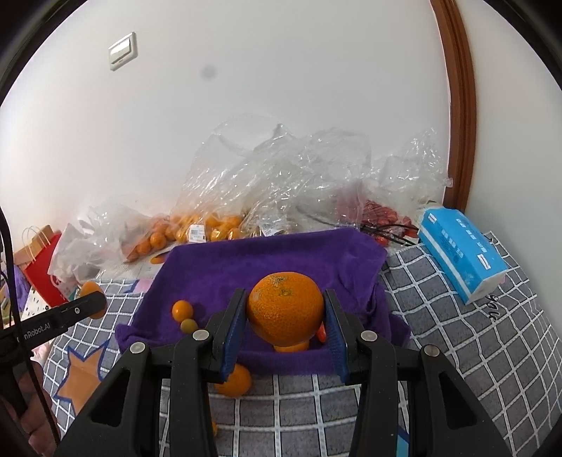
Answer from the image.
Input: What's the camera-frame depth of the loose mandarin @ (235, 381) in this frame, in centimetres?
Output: 17.8 cm.
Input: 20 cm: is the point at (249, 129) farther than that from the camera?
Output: Yes.
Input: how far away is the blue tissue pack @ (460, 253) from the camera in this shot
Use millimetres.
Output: 222 mm.
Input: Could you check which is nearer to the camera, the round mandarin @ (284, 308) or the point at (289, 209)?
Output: The round mandarin @ (284, 308).
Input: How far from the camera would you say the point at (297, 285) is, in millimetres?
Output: 104 mm.
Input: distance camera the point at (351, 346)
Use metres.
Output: 0.068 m.
